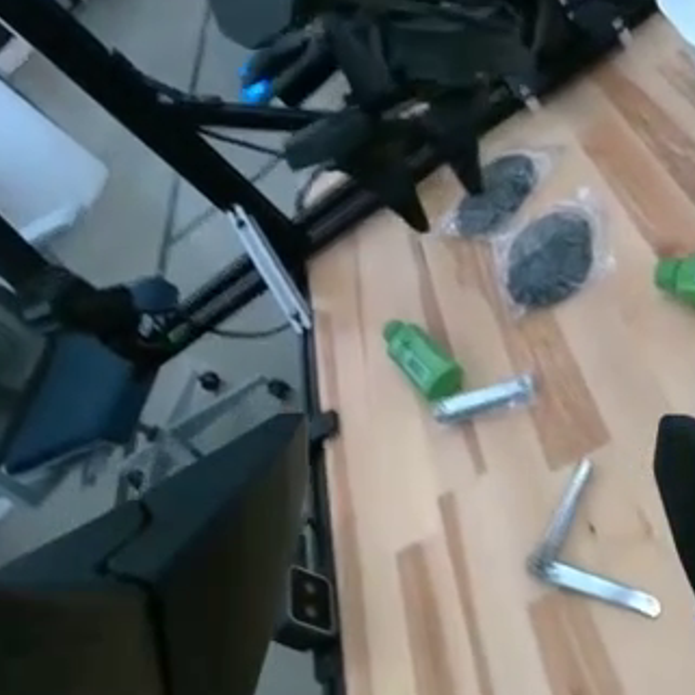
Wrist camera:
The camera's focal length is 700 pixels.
Does the TCP fall short of the green cap at (x=667, y=267) after 70 centimetres along its heading? Answer: No.
to reach the green cap at (x=667, y=267) do the jaws go right? Answer: Yes.
Quick sanity check: is the small green bottle at (x=431, y=371) closer than 90 centimetres to the end effector tips? Answer: Yes.
